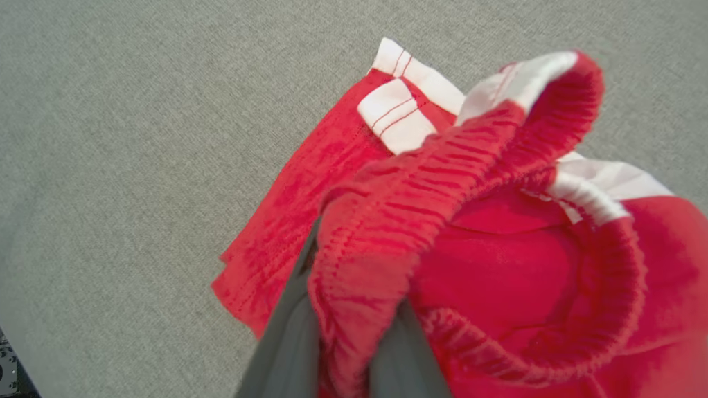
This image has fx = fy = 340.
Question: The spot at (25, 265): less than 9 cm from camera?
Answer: no

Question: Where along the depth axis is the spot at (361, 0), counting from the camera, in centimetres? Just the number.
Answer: 19.0

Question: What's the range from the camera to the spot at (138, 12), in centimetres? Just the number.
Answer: 19.6

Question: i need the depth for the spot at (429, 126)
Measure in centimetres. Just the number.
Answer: 15.7

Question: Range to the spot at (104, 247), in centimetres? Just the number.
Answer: 17.0

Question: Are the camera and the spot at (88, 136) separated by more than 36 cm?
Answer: no

